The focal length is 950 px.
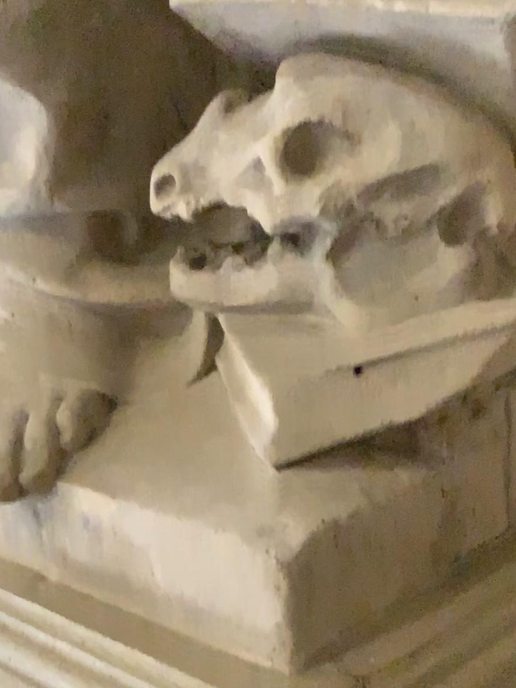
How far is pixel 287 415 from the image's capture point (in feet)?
3.15

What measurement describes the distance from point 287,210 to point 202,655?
1.50 feet

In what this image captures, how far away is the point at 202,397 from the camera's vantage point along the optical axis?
116cm

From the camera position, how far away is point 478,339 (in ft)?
3.24

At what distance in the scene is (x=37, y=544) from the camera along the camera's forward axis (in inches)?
46.6

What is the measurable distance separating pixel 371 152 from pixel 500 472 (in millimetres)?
443

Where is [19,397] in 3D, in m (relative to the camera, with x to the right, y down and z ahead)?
(-0.29, 0.07, 1.17)

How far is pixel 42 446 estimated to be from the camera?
1132 mm

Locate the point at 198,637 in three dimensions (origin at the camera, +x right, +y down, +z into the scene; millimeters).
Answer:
(-62, 302, 972)

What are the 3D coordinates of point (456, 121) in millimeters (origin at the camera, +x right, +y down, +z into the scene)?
(202, -226, 973)

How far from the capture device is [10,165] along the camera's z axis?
1.17 meters

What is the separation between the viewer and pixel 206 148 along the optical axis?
107 cm

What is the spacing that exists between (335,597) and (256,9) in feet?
1.98

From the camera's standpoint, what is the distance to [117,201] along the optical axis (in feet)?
4.02

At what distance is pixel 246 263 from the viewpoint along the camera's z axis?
1.12 meters
